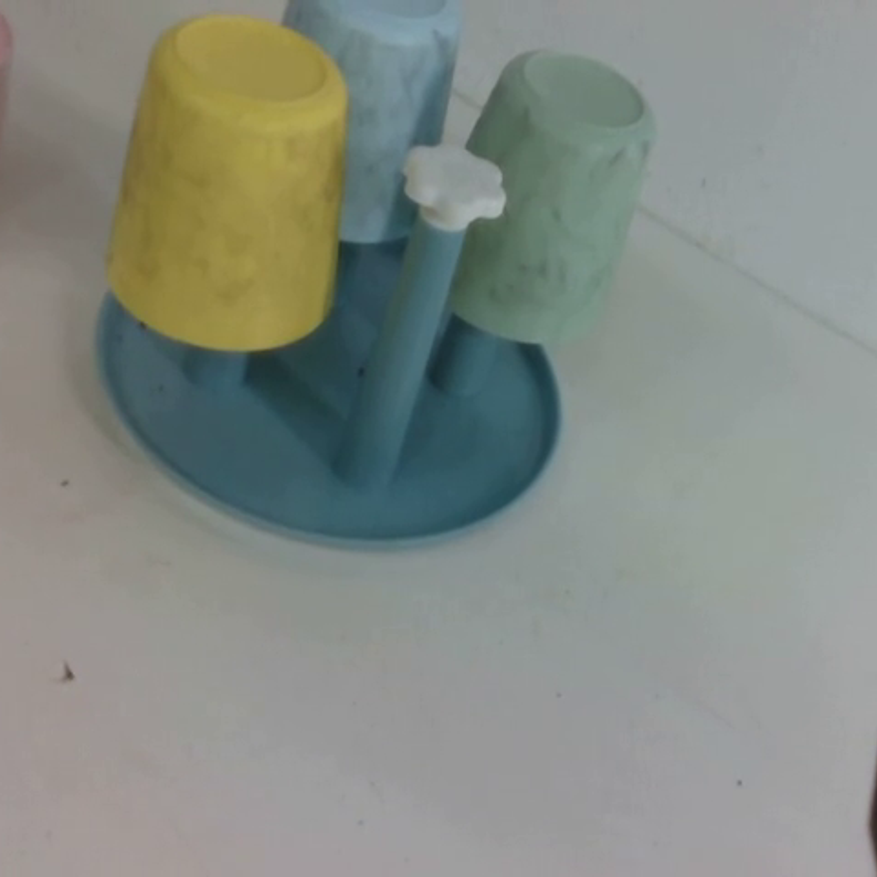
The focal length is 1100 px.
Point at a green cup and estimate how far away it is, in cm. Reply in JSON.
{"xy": [567, 126], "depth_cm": 37.1}
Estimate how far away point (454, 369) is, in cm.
46.7
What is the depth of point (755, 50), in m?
0.555
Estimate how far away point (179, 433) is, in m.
0.413
